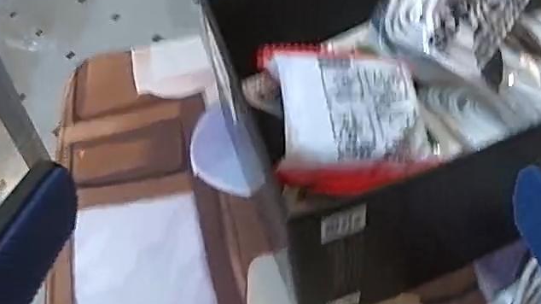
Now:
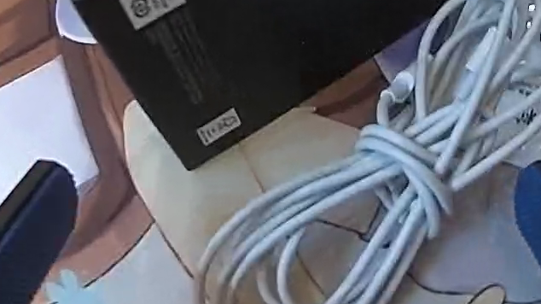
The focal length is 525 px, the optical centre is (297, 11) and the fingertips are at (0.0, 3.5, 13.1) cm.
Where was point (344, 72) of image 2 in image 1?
[447, 271]
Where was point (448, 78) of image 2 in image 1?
out of view
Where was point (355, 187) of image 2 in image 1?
out of view
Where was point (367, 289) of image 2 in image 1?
out of view
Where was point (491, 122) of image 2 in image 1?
out of view
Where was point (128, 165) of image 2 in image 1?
out of view
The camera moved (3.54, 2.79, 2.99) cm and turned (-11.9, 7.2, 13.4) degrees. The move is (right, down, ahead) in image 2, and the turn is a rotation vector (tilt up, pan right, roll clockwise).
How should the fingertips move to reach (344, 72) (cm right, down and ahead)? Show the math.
In image 1: (447, 271)
Lens distortion: too large to triangulate
Estimated depth ≈ 16.7 cm
Right of the camera = (x − centre x) × depth ÷ focal length = (344 − 297) × 16.7 ÷ 525 = 1.5 cm
Down from the camera = (y − centre y) × depth ÷ focal length = (72 − 11) × 16.7 ÷ 525 = 1.9 cm
From the fingertips = (right, down, depth) − fingertips = (1.5, 1.9, 16.7) − (0.0, 3.5, 13.1) = (1.5, -1.6, 3.6) cm
If I closed now, would that point be between the fingertips? no
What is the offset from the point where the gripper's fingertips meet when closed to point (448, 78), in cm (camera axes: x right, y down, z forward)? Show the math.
In image 1: out of view, so can't triangulate
Estimated depth ≈ 13.7 cm
Right of the camera ≈ 4.1 cm
Down from the camera ≈ 1.8 cm
From the fingertips = (right, down, depth) − fingertips = (4.1, 1.8, 13.7) − (0.0, 3.5, 13.1) = (4.1, -1.7, 0.6) cm
If I closed now, would that point be between the fingertips? maybe
